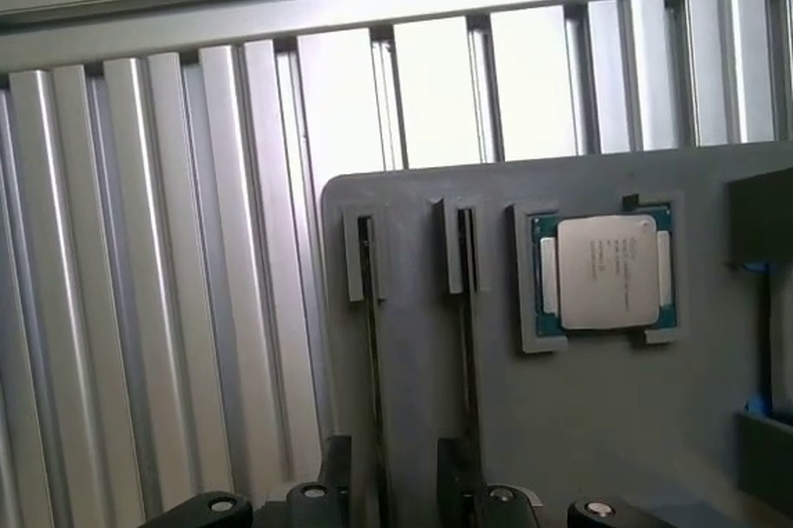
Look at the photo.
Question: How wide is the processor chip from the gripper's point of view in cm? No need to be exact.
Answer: About 4 centimetres.

